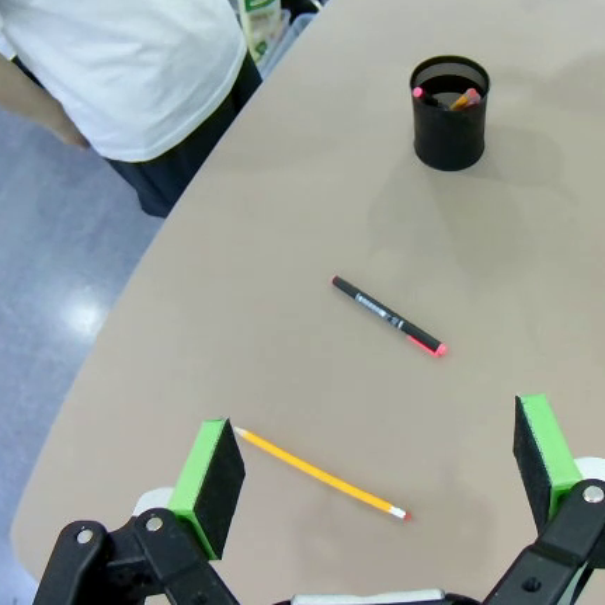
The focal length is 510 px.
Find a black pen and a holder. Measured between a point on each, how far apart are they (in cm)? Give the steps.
Black pen: pixel (389, 315), depth ~ 48.9 cm
Holder: pixel (451, 115), depth ~ 48.1 cm
Gap in the image plane ~ 20.5 cm
Depth gap = 48.9 - 48.1 = 0.8 cm
Total distance = sqrt(gap in the image plane**2 + depth gap**2) = sqrt(20.5**2 + 0.8**2) = 20.5 cm
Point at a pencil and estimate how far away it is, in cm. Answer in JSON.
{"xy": [320, 473], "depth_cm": 43.6}
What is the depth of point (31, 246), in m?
1.834
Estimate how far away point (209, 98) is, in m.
0.762
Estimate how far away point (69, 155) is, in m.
2.026
